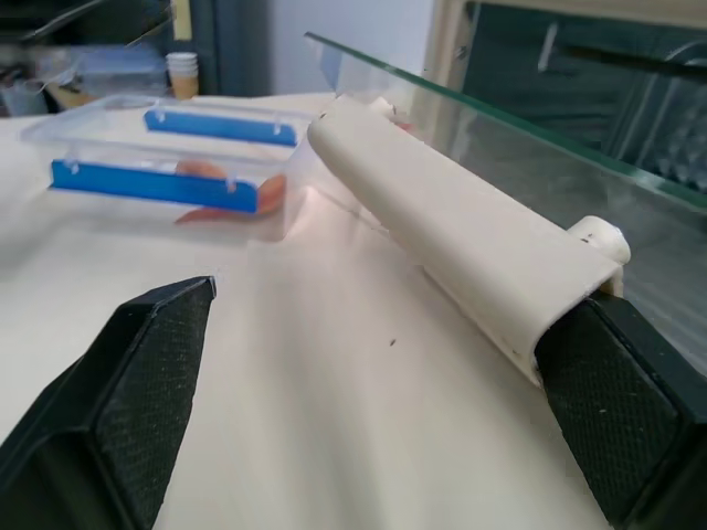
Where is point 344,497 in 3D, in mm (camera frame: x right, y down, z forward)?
(-1, 90, 167)

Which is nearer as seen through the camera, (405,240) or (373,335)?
(405,240)

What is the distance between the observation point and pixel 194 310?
90mm

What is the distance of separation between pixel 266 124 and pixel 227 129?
3.8 centimetres

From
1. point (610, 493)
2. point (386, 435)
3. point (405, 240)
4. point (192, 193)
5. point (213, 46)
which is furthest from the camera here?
point (213, 46)

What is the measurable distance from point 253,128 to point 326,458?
0.316 m

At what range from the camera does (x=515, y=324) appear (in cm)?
8.1

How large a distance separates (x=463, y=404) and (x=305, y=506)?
0.088 metres

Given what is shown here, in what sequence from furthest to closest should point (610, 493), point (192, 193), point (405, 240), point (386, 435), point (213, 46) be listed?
point (213, 46) → point (192, 193) → point (386, 435) → point (405, 240) → point (610, 493)

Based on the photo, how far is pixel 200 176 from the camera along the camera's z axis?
293 mm

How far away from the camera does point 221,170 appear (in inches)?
11.57

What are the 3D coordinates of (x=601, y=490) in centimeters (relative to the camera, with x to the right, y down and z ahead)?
(4.1, 3.7, 6.9)

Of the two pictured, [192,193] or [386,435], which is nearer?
[386,435]

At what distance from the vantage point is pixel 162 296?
7.9 cm

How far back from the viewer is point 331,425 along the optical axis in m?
0.194

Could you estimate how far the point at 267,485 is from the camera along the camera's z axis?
0.171m

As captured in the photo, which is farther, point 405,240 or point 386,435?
point 386,435

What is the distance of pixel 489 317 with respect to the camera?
8.7 centimetres

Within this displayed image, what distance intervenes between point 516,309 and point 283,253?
0.817 feet

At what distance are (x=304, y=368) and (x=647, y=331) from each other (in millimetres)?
175

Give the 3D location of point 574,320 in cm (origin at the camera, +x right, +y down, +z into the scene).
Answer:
(3.9, 1.0, 7.4)

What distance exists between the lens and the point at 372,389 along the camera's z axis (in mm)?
214

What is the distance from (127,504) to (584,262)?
0.279ft
